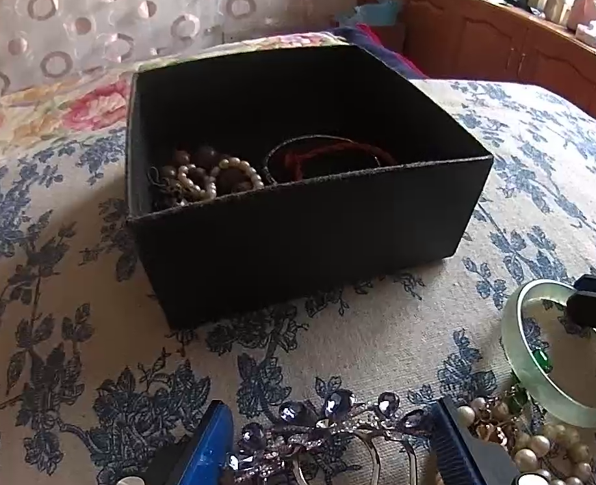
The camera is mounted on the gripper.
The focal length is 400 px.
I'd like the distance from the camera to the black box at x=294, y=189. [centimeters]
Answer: 11.6
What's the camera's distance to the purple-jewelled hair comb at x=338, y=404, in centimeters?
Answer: 12.6
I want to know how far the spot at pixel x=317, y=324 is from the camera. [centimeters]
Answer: 14.9
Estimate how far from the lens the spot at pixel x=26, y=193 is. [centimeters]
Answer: 21.4
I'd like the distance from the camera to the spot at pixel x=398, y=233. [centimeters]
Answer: 14.6
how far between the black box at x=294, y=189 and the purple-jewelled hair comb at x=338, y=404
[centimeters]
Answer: 7.2
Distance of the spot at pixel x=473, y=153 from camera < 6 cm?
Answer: no
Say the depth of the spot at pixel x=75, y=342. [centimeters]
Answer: 14.1
